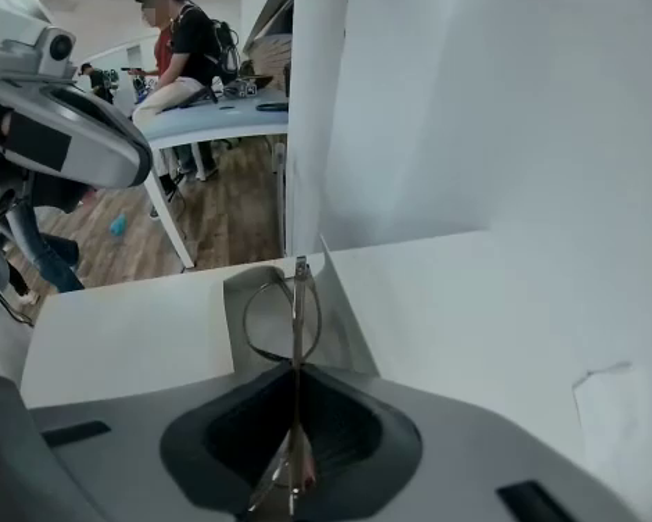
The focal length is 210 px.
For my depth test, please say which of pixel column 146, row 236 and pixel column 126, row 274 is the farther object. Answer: Pixel column 146, row 236 is the more distant one.
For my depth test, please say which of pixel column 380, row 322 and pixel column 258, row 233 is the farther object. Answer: Pixel column 258, row 233 is the more distant one.
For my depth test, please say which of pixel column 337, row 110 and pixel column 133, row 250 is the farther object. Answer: Pixel column 133, row 250 is the more distant one.
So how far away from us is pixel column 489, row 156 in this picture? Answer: The depth is 0.264 m.
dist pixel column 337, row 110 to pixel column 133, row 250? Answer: I get 1.599 m.
